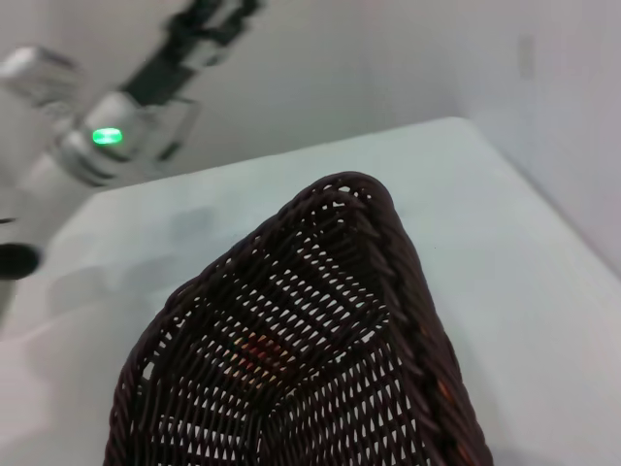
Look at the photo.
[request] What is the true 3D distance from the spot at pixel (x=591, y=302) to the spot at pixel (x=487, y=303)?
[reply] ~0.090 m
[request] distance from camera to the spot at pixel (x=523, y=311)?
[reply] The depth is 0.546 m.
[request] How far does the camera sit from the spot at pixel (x=591, y=302)?
[reply] It's about 0.541 m away.
[request] which is nearer, the spot at pixel (x=484, y=283) or the spot at pixel (x=599, y=351)
[reply] The closer one is the spot at pixel (x=599, y=351).
[request] Which is closest to the camera between the spot at pixel (x=588, y=330) and the spot at pixel (x=128, y=344)?
[reply] The spot at pixel (x=588, y=330), I think.
[request] Estimate how far from the lens the spot at pixel (x=487, y=303) is.
[reply] 0.561 m, roughly.
